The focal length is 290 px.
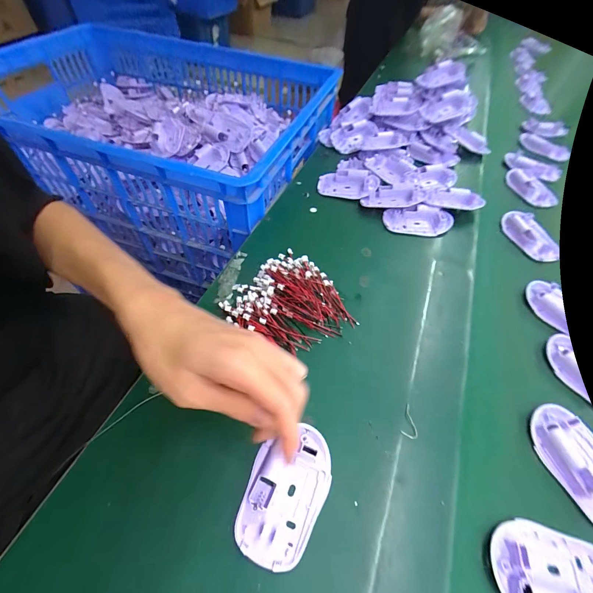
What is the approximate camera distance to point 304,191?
1.558ft

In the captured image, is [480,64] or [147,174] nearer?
[147,174]

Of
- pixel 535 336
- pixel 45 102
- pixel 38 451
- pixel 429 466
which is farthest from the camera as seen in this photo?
pixel 45 102

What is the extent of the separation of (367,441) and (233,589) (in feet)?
0.479

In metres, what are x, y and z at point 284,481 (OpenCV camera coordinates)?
(-0.010, 0.153, 0.241)

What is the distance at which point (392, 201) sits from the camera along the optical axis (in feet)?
1.441

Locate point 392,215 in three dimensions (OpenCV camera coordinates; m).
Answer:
(0.142, -0.120, 0.433)

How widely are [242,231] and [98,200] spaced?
277 mm

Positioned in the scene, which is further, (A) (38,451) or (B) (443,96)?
(B) (443,96)

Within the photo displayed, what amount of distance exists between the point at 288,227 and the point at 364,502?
360mm

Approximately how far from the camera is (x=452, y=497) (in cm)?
23.7

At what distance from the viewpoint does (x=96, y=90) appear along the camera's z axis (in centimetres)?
68.6

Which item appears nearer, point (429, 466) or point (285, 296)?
point (429, 466)

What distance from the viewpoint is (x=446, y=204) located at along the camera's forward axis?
427mm

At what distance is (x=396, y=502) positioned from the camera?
0.236 meters

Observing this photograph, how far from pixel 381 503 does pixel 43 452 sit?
0.322 m

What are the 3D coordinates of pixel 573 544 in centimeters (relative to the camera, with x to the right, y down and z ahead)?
(21.6, 19.3, 22.7)

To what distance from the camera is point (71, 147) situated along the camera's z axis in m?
0.419

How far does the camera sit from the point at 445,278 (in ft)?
1.219

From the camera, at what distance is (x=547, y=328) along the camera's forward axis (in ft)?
1.115

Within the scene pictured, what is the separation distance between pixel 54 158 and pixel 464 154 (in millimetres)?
686

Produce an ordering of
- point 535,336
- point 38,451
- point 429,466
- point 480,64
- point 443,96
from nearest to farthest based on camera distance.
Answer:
1. point 429,466
2. point 38,451
3. point 535,336
4. point 443,96
5. point 480,64

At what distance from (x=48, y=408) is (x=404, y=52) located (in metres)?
1.094
